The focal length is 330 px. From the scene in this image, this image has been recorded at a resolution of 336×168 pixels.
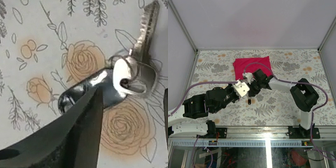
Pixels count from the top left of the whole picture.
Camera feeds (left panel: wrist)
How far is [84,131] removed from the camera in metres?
0.099

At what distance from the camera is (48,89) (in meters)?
0.211

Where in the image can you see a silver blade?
[148,32]

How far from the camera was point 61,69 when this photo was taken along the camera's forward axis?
20.3cm

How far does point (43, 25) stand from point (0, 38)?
35 millimetres

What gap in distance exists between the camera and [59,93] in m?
0.208

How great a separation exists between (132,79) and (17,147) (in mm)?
105

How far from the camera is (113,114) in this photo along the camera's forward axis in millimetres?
194

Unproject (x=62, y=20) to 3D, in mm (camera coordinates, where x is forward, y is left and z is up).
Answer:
(193, 12, 38)

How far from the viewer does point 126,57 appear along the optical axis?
0.179m

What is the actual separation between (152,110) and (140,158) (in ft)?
0.105

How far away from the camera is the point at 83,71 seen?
19.6cm

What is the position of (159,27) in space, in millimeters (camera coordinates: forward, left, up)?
(166, -40, 30)

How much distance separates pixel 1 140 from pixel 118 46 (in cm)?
11.5

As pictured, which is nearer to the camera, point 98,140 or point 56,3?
point 98,140

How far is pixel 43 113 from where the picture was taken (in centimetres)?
21.9

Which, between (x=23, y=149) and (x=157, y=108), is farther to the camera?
(x=157, y=108)
